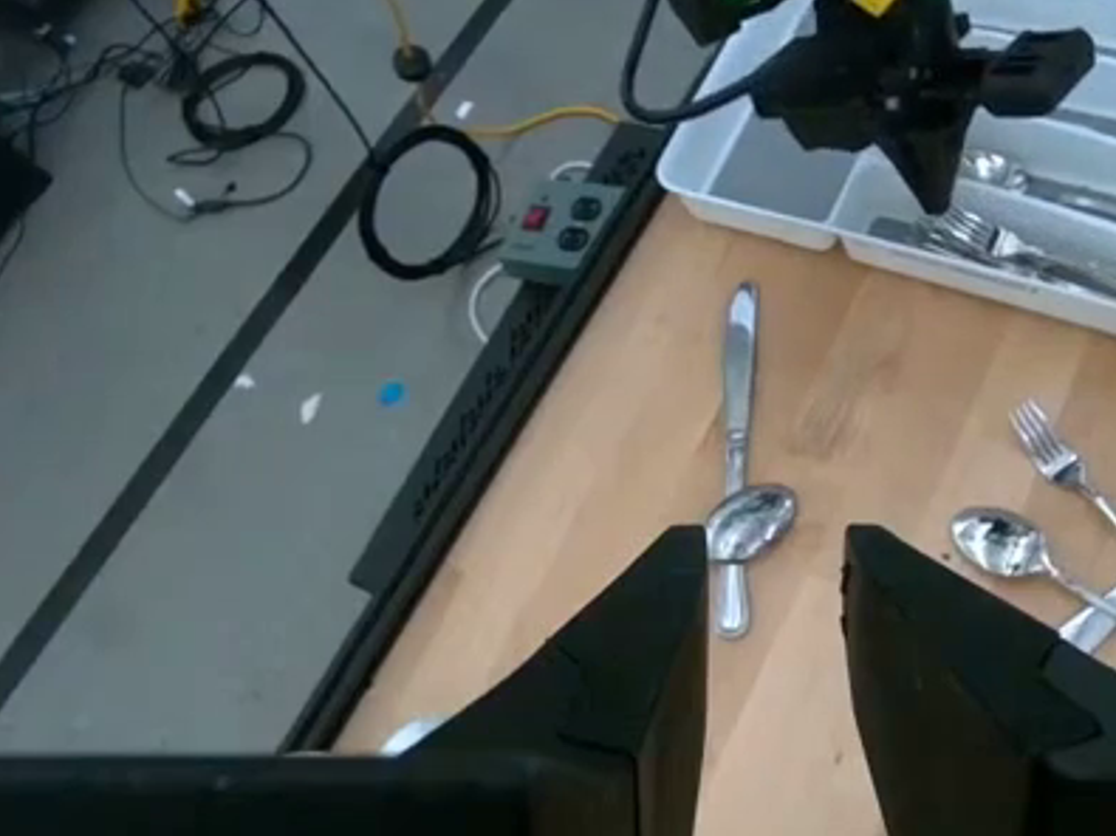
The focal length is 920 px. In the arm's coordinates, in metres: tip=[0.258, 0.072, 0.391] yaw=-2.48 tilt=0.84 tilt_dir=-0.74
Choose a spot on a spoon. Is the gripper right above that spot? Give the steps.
Spoon: pixel (750, 526)
Spot straight below the gripper: (869, 815)
Gap right in the image ≈ -0.056 m
Gap up in the image ≈ 0.155 m
Image right, in the arm's axes = (cos(yaw), sin(yaw)) = (cos(-2.48), sin(-2.48)) = (-0.789, -0.614)
Image up, in the arm's axes = (-sin(yaw), cos(yaw)) = (0.614, -0.789)
Move = gap right · image right + gap up · image up = -0.056 · (-0.789, -0.614) + 0.155 · (0.614, -0.789) = (0.139, -0.088) m
New position = tip + move = (0.258, 0.072) + (0.139, -0.088) = (0.397, -0.016) m
Length of the move = √(0.139² + (-0.088)²) = 0.165 m
Lined up (within 0.02 m)? 0.165 ≥ 0.02, so no
